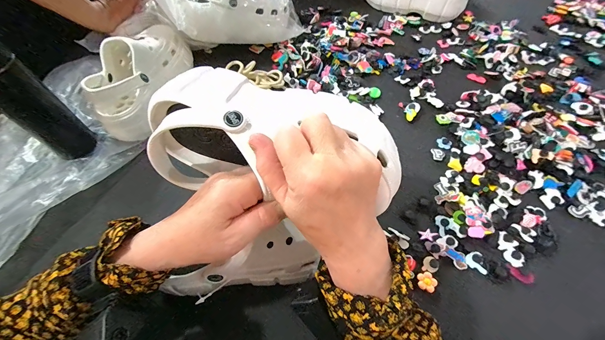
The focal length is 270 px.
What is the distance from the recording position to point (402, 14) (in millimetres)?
679

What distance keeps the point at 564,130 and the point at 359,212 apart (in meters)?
0.497

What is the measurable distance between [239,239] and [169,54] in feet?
1.488

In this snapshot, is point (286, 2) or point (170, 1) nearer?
point (170, 1)

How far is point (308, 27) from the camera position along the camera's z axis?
0.650 metres

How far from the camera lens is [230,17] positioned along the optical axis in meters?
0.512

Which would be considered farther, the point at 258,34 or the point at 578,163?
the point at 258,34

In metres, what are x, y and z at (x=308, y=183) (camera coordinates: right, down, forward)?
(0.004, 0.009, 0.176)

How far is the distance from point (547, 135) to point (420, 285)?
0.339 meters

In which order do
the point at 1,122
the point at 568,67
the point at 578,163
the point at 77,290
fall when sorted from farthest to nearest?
the point at 568,67 → the point at 1,122 → the point at 578,163 → the point at 77,290

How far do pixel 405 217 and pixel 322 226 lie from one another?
235mm

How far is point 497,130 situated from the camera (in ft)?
1.475

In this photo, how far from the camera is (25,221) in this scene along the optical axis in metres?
0.369

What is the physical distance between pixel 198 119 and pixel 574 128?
24.08 inches

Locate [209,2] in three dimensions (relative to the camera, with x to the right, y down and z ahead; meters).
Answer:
(-0.163, -0.293, 0.467)

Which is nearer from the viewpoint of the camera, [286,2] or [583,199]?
[583,199]

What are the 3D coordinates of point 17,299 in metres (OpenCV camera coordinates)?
(-0.264, 0.120, 0.244)

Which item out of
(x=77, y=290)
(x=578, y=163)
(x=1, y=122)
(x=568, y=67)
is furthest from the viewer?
(x=568, y=67)

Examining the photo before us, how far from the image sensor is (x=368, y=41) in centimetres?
61.2

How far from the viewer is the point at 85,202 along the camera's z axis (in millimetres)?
411

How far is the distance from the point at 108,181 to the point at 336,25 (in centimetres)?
57.9

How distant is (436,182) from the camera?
41.7cm

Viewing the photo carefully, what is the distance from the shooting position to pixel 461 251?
0.359 metres
